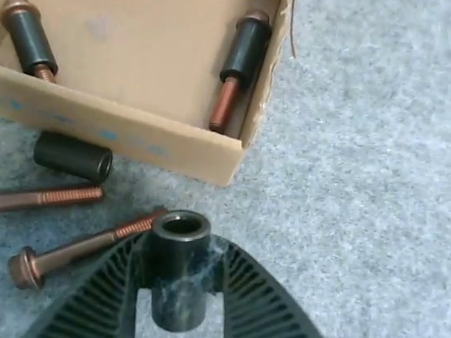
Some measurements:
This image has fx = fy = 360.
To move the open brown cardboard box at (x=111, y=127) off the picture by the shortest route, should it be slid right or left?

left

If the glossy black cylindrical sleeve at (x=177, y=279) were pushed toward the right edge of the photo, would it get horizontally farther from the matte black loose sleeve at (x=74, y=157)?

yes

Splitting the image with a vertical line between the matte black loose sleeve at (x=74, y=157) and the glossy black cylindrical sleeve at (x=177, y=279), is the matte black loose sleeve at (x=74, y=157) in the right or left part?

left

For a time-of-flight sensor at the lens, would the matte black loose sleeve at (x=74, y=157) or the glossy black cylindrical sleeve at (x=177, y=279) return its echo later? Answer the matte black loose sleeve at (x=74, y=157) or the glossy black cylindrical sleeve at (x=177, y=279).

the matte black loose sleeve

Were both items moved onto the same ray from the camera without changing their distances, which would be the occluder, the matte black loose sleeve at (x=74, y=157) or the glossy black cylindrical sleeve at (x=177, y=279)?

the glossy black cylindrical sleeve

